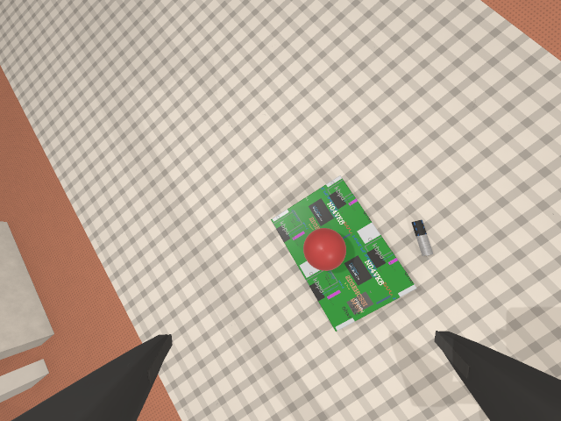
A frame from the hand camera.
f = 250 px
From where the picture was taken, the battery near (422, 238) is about 349 mm away.
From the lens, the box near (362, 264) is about 346 mm away.
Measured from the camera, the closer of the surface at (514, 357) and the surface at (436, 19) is the surface at (514, 357).
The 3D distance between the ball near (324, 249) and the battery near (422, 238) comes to 151 mm.
